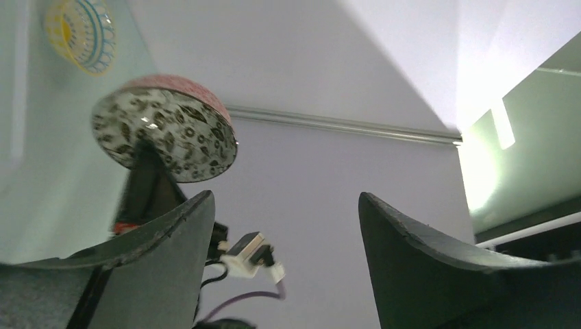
Where's the red flower-patterned bowl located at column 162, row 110 relative to the claw, left or right?
=> Left
Forward gap along the approach axis between gripper tips and the red flower-patterned bowl?
=> Around 0.108 metres
